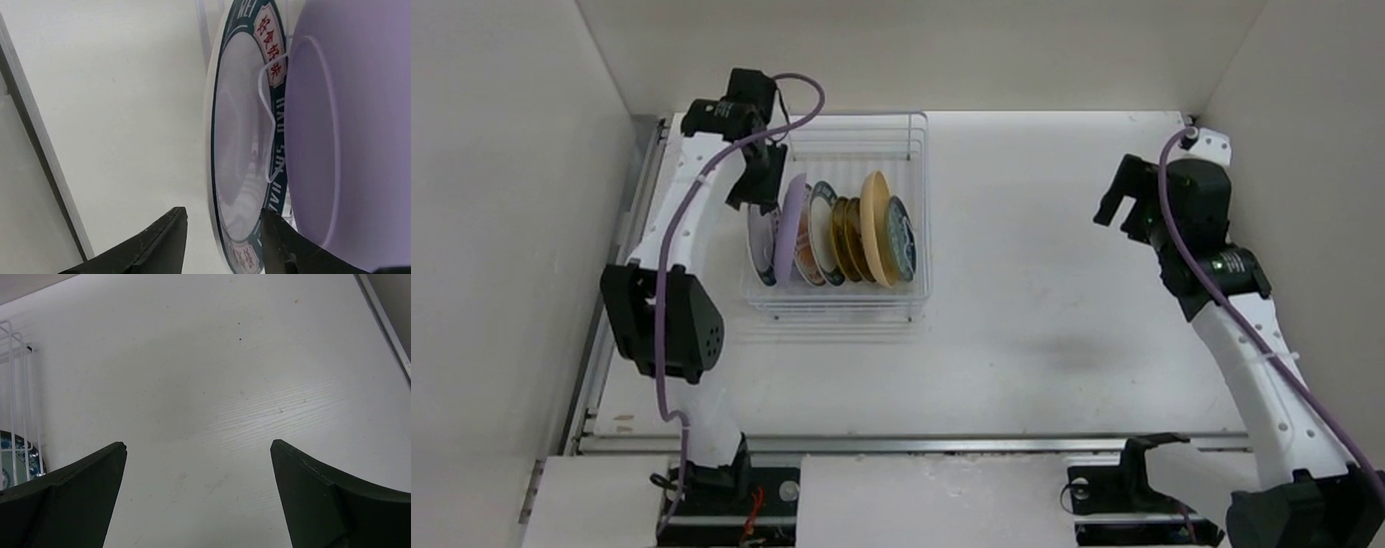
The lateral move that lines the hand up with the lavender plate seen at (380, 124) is 0.057 m to the right.
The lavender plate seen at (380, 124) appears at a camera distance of 0.113 m.
